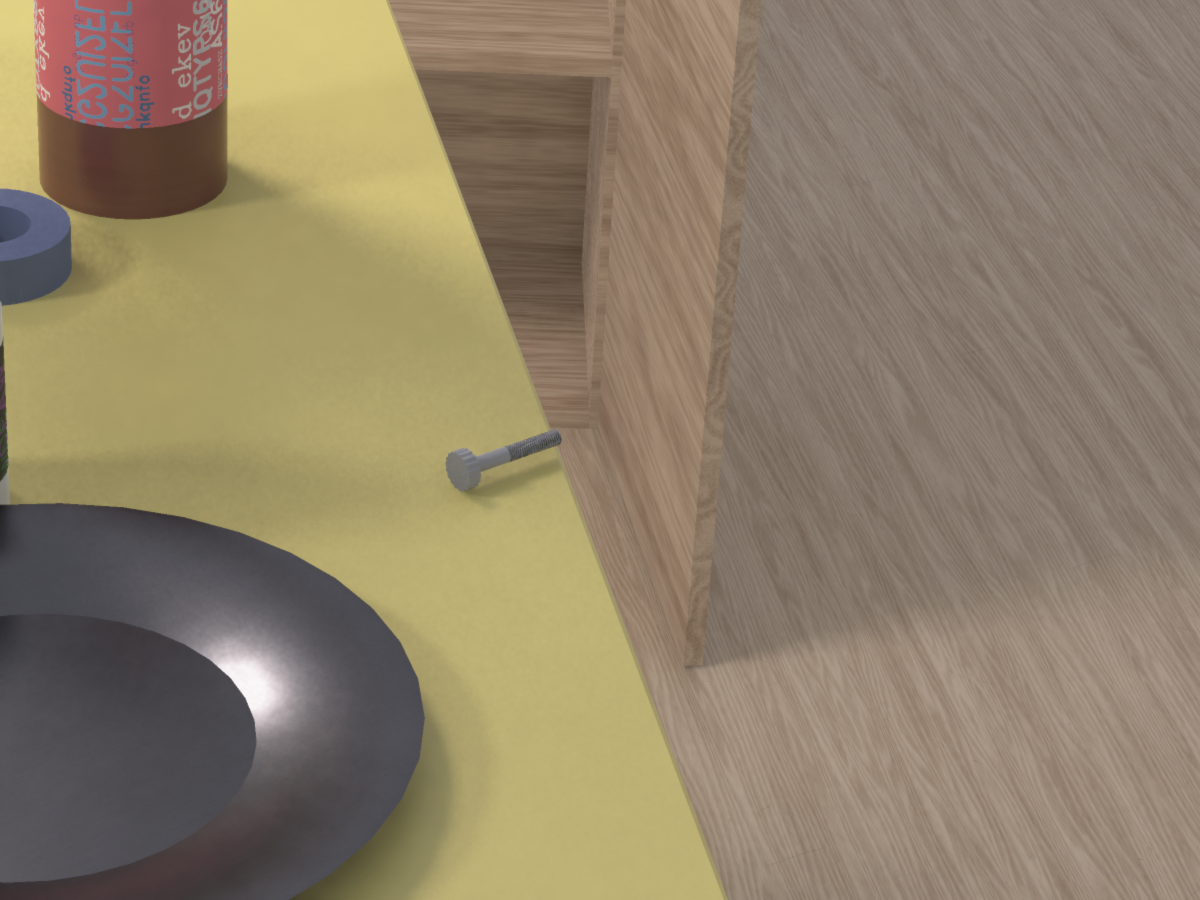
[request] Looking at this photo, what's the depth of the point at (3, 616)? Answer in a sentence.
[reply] It's roughly 41.5 in from the lens.
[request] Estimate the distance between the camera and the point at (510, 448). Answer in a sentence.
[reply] The camera is 45.3 in from the point at (510, 448).
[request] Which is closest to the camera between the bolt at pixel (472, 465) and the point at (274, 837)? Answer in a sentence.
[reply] The point at (274, 837) is closer.
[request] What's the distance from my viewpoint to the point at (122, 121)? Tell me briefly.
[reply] About 50.5 in from the camera.
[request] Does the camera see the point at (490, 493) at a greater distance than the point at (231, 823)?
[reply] yes
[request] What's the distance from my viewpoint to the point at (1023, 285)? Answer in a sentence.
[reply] That's 113.5 in.
